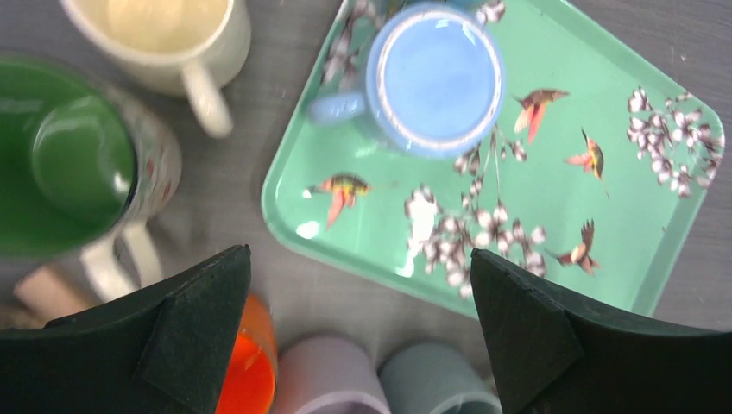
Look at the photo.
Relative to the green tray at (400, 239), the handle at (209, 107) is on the left in the image.
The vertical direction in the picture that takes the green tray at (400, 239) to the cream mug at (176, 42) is up.
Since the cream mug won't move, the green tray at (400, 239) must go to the left in the image to meet it.
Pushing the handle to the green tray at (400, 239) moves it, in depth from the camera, farther
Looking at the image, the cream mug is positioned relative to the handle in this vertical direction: up.
